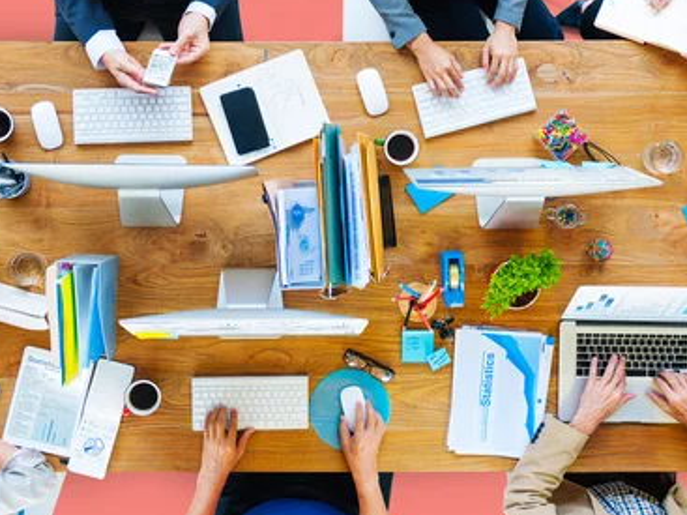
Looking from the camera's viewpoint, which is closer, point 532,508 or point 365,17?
point 532,508

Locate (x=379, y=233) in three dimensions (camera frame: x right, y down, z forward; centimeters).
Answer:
(7, -5, 156)

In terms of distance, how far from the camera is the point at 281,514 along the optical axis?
2.06 m

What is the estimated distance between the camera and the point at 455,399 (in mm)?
1978

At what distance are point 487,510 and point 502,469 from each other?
0.81 metres

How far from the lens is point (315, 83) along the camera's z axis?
1980mm

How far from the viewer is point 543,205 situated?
1.95 m

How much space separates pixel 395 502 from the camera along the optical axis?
2733 millimetres

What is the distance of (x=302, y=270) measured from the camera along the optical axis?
5.73 ft

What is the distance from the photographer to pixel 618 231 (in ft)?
6.52

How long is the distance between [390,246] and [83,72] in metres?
0.88

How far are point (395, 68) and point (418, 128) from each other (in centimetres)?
16

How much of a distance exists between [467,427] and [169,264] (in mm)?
840

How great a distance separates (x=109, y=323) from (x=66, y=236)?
25 centimetres

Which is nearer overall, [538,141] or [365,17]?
[538,141]

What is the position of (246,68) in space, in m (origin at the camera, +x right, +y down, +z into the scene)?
(-0.24, -0.47, 1.99)

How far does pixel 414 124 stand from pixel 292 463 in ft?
2.94

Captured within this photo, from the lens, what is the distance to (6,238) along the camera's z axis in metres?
1.98

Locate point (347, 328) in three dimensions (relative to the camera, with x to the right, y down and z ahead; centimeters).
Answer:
(1, 15, 173)

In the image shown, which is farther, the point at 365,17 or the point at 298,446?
the point at 365,17

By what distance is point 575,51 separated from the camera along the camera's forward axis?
199 centimetres
